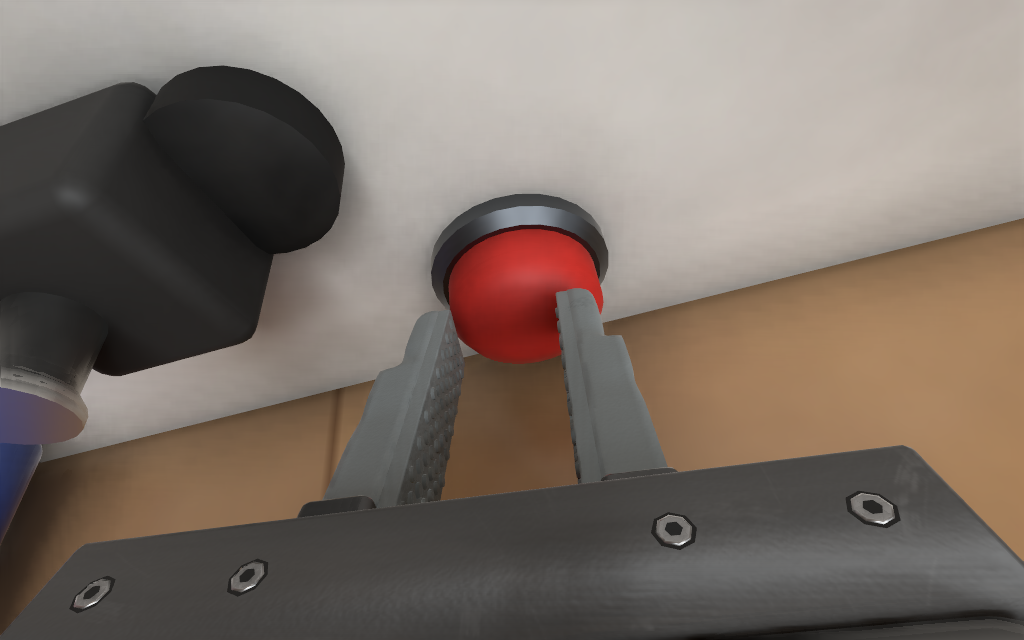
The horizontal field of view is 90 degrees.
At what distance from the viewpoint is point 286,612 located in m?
0.056

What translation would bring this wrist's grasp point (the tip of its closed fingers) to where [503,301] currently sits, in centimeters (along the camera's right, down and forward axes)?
(-0.2, -0.8, 0.2)

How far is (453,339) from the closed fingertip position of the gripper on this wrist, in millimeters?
18

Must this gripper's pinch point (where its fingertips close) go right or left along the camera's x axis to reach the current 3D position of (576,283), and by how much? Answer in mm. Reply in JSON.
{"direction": "right", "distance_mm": 21}

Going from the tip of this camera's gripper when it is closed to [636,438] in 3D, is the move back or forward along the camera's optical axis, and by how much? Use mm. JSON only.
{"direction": "back", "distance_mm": 65}

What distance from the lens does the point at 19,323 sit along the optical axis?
0.106 meters

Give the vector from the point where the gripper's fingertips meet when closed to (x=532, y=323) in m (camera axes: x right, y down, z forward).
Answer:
(0.007, -0.002, 0.007)

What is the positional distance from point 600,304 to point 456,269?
49 mm

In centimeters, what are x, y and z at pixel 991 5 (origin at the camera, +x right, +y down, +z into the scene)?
(12.4, -8.1, 13.1)

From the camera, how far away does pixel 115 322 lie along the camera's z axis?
12.1 cm

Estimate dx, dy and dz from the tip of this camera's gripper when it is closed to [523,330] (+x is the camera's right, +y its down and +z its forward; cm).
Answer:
(0.5, 0.1, 0.9)

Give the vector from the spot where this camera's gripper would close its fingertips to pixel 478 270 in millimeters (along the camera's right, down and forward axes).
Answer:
(-9, -18, 4)

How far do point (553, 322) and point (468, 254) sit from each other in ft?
0.115

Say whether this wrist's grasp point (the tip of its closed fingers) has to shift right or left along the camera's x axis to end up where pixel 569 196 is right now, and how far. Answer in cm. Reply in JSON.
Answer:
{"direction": "right", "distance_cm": 2.0}

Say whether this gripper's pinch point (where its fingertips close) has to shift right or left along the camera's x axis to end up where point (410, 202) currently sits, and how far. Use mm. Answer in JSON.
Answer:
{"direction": "left", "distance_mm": 31}

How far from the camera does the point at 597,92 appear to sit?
0.138 metres

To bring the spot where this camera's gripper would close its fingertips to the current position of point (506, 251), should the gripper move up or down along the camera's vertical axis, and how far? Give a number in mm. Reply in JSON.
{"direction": "up", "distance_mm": 24}

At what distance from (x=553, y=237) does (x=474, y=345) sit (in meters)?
0.045

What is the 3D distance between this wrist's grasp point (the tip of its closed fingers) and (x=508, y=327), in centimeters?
0.8

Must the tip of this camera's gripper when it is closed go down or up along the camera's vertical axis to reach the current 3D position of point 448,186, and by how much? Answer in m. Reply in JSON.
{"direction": "up", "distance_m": 0.044}
